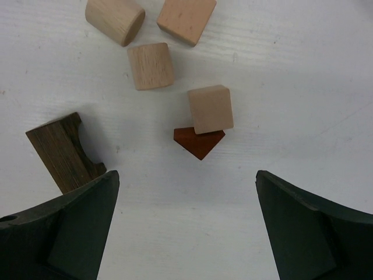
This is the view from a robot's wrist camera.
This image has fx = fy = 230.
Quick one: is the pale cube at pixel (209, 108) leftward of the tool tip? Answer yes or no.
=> no
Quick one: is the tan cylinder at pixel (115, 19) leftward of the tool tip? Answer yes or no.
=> yes
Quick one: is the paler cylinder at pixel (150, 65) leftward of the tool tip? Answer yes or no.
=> yes
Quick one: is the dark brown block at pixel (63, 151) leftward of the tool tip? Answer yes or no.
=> yes
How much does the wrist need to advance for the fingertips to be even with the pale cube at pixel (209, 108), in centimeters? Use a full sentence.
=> Only counting the approach direction, the pale cube at pixel (209, 108) is forward of the fingertip plane by 4.3 centimeters.
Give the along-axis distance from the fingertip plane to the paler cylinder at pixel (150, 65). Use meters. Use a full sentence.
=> Along the tool axis, the paler cylinder at pixel (150, 65) sits beyond the tool tip by 0.056 meters.
